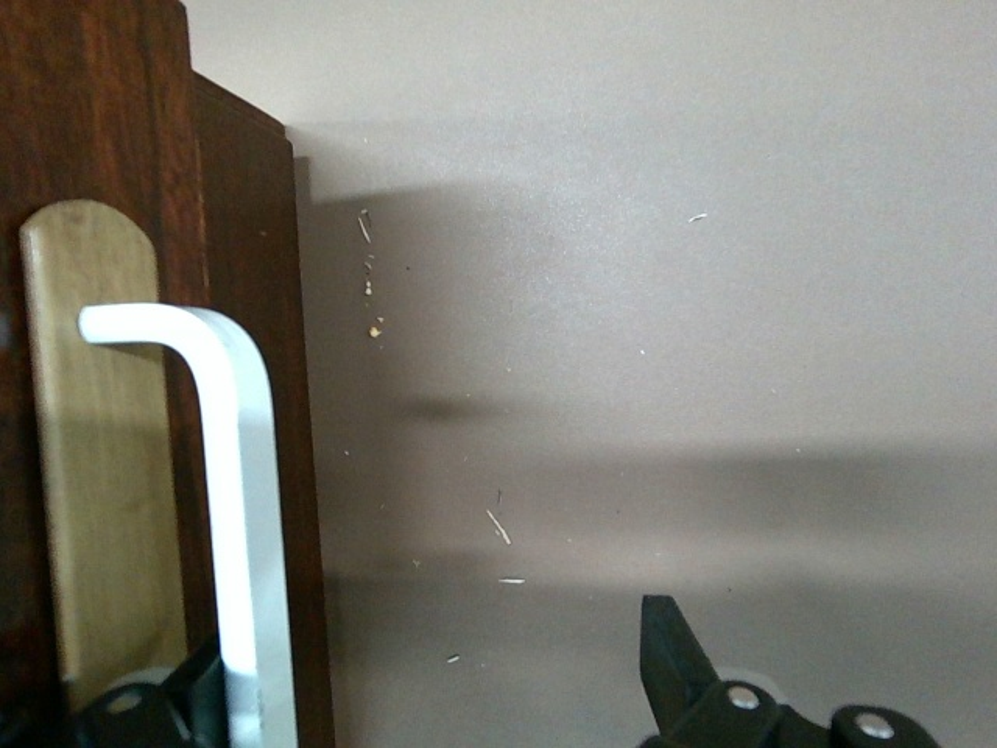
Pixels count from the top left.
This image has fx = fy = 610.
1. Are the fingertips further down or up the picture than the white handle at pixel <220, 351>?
down
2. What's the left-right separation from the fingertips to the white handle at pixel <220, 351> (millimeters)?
43 millimeters left
